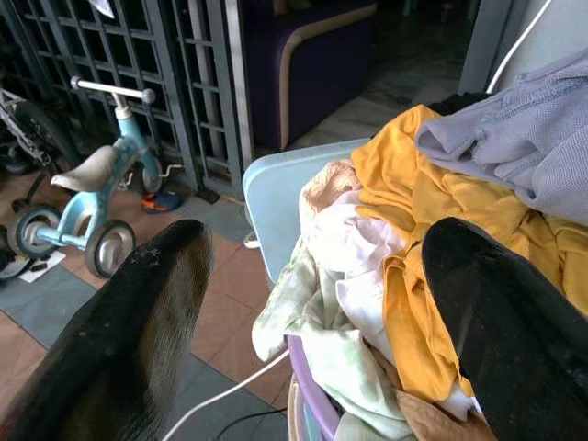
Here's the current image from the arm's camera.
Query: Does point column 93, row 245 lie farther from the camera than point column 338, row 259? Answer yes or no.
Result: yes
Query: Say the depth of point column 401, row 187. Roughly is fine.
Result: approx. 354 millimetres
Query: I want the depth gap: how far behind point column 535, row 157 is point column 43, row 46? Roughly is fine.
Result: approx. 1156 millimetres
